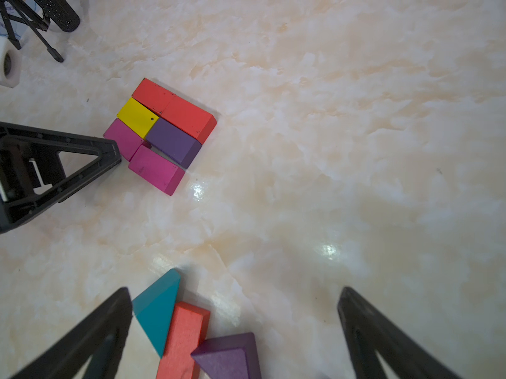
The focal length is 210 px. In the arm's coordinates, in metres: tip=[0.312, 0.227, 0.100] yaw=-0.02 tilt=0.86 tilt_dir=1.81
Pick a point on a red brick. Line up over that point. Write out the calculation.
Red brick: pixel (182, 338)
Where the gripper would land: (266, 287)
Error right in the picture ~ -0.065 m
Error up in the picture ~ -0.035 m
Picture right, in the arm's axes = (cos(yaw), sin(yaw)) = (cos(-0.02), sin(-0.02)) = (1.000, -0.020)
Picture up, in the arm's axes = (-sin(yaw), cos(yaw)) = (0.020, 1.000)
Move = error right * picture right + error up * picture up = -0.065 * (1.000, -0.020) + (-0.035) * (0.020, 1.000) = (-0.066, -0.034) m
Goal = tip + move = (0.312, 0.227) + (-0.066, -0.034) = (0.246, 0.193) m
Length of the move = sqrt((-0.066)**2 + (-0.034)**2) = 0.074 m
Lined up already (within 0.02 m)? 0.074 >= 0.02, so no
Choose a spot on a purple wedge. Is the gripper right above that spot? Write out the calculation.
Purple wedge: pixel (226, 357)
Where the gripper would land: (266, 287)
Error right in the picture ~ -0.024 m
Error up in the picture ~ -0.038 m
Picture right, in the arm's axes = (cos(yaw), sin(yaw)) = (cos(-0.02), sin(-0.02)) = (1.000, -0.020)
Picture up, in the arm's axes = (-sin(yaw), cos(yaw)) = (0.020, 1.000)
Move = error right * picture right + error up * picture up = -0.024 * (1.000, -0.020) + (-0.038) * (0.020, 1.000) = (-0.025, -0.038) m
Goal = tip + move = (0.312, 0.227) + (-0.025, -0.038) = (0.287, 0.189) m
Length of the move = sqrt((-0.025)**2 + (-0.038)**2) = 0.045 m
Lined up (within 0.02 m)? 0.045 >= 0.02, so no
